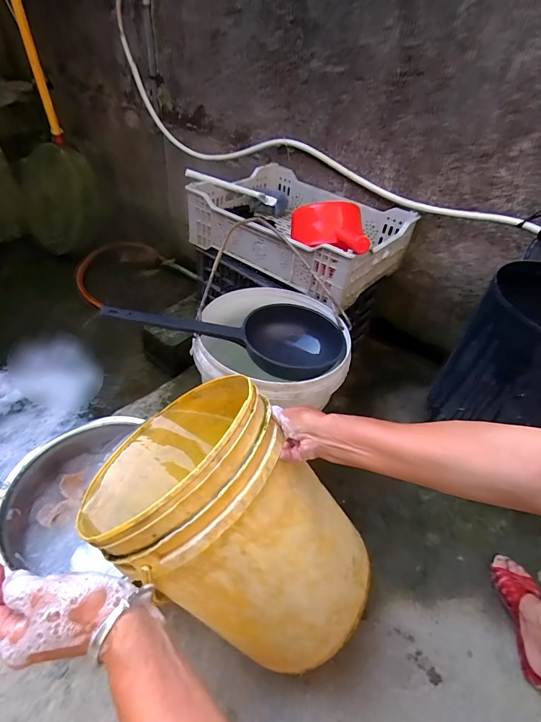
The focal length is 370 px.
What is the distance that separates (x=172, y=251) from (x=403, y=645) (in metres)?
1.76

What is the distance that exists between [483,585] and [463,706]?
224mm

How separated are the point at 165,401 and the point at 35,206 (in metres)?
1.66

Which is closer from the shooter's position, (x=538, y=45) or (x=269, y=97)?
(x=538, y=45)

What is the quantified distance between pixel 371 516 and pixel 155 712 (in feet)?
2.37

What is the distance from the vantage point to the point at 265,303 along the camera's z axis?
33.97 inches

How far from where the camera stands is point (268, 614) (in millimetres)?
485

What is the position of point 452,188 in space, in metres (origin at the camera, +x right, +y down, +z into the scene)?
(0.481, -0.454, 0.988)

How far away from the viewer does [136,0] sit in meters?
1.19

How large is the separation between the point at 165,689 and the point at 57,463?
717 mm

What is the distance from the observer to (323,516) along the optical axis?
0.55 m

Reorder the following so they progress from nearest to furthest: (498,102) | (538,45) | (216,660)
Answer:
(216,660)
(538,45)
(498,102)

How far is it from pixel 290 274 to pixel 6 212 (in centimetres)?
179.6

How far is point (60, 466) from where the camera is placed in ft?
2.72

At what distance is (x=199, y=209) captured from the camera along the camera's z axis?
1016 millimetres

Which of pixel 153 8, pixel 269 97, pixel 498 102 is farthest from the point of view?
pixel 153 8

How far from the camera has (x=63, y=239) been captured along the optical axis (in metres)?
1.64

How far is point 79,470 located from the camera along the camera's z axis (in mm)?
826

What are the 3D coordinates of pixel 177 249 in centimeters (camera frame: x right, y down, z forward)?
(-45.7, -55.0, 184.0)

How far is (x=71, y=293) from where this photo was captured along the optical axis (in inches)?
63.28

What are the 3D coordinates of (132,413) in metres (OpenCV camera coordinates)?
(-0.367, 0.139, 0.997)

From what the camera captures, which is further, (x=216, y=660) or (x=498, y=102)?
(x=498, y=102)
